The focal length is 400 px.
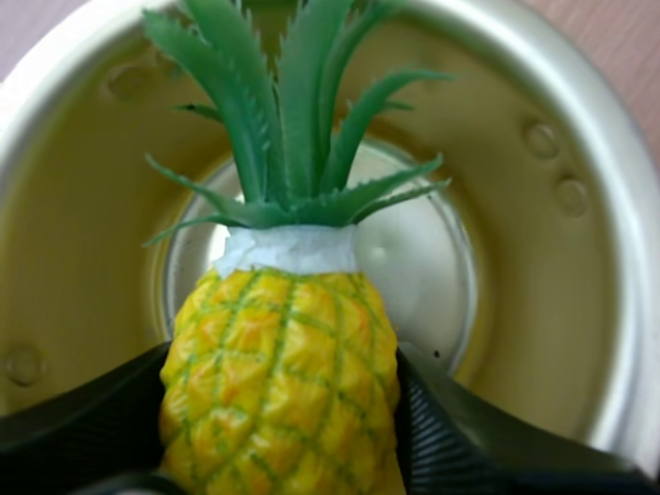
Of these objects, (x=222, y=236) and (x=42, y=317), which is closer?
(x=42, y=317)

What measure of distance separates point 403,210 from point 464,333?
50 mm

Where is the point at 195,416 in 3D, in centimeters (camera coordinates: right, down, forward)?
(-2.8, 3.3, 8.0)

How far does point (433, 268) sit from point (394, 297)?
0.059ft

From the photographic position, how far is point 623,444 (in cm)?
7.6

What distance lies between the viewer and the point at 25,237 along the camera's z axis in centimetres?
10.2

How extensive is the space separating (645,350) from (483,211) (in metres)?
0.07

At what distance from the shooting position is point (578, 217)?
0.09 meters

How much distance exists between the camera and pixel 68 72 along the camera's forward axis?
93mm

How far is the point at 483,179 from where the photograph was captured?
124 mm

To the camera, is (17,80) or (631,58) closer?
(17,80)

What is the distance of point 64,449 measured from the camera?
69 millimetres

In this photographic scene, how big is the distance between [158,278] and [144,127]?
0.187 ft

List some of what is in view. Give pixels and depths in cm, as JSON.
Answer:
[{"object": "yellow pineapple", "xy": [279, 383], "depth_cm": 7.8}]

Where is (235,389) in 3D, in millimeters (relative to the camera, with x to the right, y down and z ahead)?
(-19, 27, 77)

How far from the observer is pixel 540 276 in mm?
110

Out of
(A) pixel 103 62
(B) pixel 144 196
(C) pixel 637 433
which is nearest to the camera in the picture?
(C) pixel 637 433

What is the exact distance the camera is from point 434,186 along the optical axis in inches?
5.52
